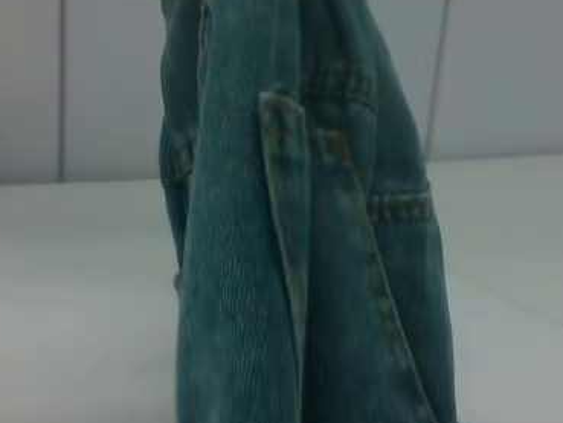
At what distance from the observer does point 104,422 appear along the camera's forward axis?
0.413 m

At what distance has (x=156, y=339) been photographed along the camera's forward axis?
0.506 m

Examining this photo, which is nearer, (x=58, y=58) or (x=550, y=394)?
(x=550, y=394)

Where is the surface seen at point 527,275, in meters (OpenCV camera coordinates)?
(0.174, 0.045, 0.658)

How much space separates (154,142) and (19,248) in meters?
0.230

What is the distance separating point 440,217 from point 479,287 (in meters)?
0.168

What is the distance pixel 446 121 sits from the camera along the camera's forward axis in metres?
0.962

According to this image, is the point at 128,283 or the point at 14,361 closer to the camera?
the point at 14,361

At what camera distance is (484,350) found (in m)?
0.524

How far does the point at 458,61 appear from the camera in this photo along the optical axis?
94.5 centimetres

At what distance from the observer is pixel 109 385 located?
1.472 feet

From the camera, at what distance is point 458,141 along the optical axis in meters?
0.978

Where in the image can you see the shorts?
(284, 293)

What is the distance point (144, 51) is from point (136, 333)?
365mm

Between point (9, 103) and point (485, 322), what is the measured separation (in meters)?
0.441

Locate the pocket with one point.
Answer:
[368, 246]

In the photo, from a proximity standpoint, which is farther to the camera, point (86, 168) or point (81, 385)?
point (86, 168)

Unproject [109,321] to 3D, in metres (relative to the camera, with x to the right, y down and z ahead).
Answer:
(-0.098, 0.062, 0.525)

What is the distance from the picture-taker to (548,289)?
0.631 m
